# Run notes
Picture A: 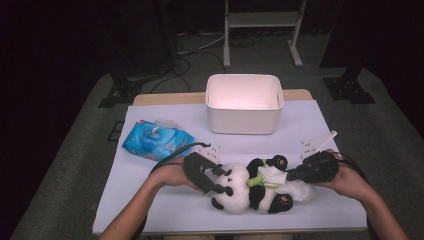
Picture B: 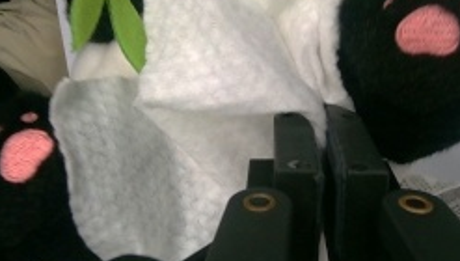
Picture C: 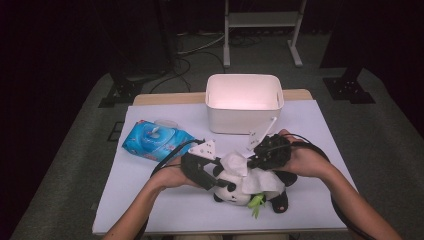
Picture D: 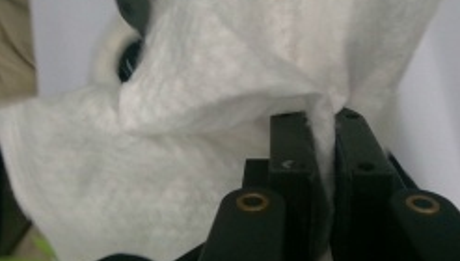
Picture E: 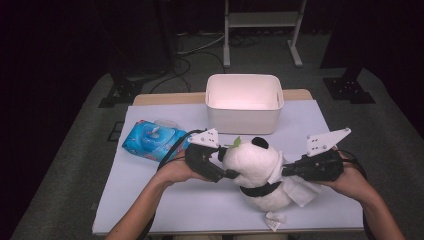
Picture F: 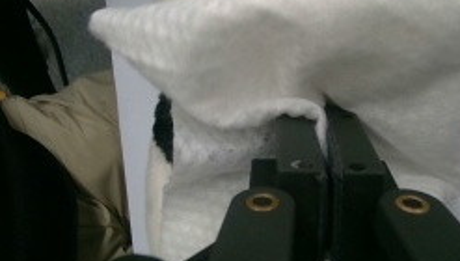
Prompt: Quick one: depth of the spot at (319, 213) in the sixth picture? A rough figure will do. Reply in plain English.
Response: It's about 8 centimeters away.

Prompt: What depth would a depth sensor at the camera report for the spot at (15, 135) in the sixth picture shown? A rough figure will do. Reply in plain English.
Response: 40 centimeters from the camera.

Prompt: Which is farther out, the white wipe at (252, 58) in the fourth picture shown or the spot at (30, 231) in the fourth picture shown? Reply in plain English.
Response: The spot at (30, 231) in the fourth picture shown sits farther back.

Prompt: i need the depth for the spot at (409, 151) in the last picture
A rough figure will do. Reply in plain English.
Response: Approximately 11 centimeters.

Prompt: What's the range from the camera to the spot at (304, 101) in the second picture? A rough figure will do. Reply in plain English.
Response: It's about 10 centimeters away.

